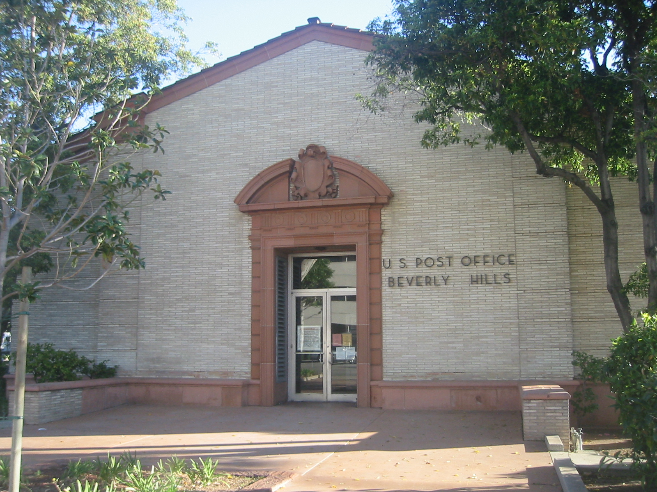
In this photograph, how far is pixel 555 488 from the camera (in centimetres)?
695

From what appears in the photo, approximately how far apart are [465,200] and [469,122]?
1.66 metres

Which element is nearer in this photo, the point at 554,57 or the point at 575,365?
the point at 554,57

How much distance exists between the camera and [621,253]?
12.6m

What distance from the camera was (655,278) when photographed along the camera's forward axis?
368 inches

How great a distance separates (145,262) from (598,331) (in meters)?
10.4

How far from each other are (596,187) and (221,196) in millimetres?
8500

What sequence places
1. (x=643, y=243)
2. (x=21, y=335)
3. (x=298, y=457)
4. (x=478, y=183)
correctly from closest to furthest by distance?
(x=21, y=335) < (x=298, y=457) < (x=643, y=243) < (x=478, y=183)

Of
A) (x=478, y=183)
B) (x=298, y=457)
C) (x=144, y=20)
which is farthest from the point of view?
(x=144, y=20)

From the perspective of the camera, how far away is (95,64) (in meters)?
12.5

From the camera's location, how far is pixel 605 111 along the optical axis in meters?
10.8

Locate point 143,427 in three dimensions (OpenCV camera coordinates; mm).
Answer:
(-3429, 3376, 11406)

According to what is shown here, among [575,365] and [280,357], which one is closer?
[575,365]

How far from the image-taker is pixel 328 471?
7.84 meters

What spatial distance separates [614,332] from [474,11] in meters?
6.95

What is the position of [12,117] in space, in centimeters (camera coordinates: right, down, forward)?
(-535, -218, 1039)

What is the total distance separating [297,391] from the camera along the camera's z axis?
1454 cm

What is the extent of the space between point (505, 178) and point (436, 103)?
2.51 meters

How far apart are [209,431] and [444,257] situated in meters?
5.97

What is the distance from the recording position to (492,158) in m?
13.2

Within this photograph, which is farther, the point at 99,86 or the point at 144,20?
the point at 144,20

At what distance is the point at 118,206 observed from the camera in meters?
10.2

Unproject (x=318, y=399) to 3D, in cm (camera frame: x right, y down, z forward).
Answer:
(-23, 358, 1434)
